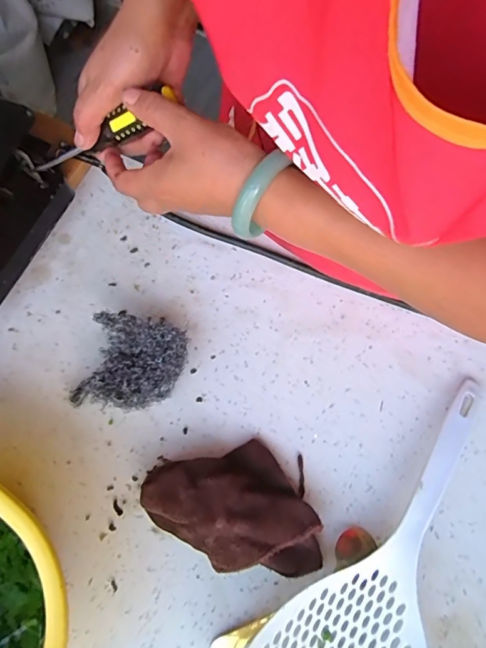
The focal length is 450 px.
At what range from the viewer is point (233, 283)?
1.517ft

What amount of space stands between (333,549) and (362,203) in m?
0.301

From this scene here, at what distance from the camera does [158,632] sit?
1.207ft

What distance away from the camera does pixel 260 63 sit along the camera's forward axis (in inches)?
7.95

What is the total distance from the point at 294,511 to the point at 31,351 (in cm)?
29.4

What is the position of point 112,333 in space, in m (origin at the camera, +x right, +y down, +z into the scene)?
(-0.120, 0.008, 0.414)

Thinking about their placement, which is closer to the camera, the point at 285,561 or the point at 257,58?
the point at 257,58

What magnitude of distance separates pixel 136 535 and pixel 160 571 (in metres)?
0.035

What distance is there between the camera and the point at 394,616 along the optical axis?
35.4 cm

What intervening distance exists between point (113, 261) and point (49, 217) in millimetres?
74

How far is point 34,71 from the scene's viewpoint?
1.465 m

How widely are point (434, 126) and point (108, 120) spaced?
286 mm

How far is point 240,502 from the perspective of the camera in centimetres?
35.8

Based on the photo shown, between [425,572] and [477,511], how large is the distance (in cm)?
7.3

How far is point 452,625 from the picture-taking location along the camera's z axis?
36.8 centimetres

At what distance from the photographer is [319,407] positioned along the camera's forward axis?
1.382ft

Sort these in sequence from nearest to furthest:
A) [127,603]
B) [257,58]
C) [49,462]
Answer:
1. [257,58]
2. [127,603]
3. [49,462]

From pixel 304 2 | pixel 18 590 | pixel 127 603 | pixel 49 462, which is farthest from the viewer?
pixel 49 462

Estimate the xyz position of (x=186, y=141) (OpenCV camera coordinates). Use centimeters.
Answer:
(-3.6, -11.7, 28.8)

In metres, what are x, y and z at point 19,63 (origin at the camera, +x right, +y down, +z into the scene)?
(-0.705, -0.820, 1.417)

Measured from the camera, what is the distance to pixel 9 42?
1.372 metres

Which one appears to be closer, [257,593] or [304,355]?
[257,593]

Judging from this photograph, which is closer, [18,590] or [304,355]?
[18,590]
